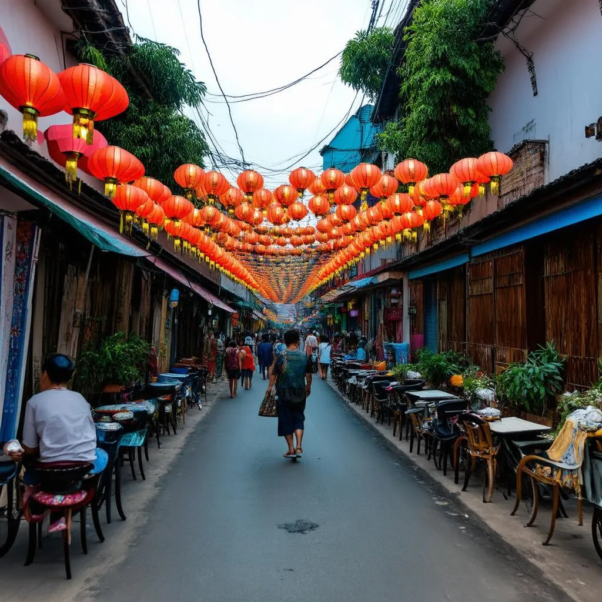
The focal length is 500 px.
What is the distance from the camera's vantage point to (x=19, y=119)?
30.0 ft

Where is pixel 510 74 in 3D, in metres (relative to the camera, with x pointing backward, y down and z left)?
(-13.81, -6.30, -5.84)

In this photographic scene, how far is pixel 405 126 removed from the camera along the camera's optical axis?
15.7m

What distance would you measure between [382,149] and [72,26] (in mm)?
10621

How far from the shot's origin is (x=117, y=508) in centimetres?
569

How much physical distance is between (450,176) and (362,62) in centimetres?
1164

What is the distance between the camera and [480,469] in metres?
8.13

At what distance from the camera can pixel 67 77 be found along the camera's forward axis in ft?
18.1

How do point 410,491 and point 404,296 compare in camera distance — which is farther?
point 404,296

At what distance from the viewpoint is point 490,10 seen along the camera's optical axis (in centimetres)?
1283

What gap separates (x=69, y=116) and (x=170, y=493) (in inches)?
361

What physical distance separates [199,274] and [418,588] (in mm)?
17630

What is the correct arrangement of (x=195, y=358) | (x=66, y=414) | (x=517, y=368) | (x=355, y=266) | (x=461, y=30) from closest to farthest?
(x=66, y=414), (x=517, y=368), (x=461, y=30), (x=195, y=358), (x=355, y=266)

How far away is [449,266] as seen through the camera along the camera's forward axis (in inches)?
557

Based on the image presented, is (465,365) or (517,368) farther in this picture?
(465,365)

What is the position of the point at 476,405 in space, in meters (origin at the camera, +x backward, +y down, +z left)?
(-8.93, 1.88, -3.16)

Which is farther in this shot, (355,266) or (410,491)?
(355,266)

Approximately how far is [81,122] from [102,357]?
424cm

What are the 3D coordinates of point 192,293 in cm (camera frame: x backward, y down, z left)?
(-1880, -28, 411)

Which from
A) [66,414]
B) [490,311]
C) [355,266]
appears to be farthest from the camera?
[355,266]

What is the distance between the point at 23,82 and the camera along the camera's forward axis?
5215mm

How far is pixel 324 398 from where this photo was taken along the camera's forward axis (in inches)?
709

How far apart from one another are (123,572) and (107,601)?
52cm
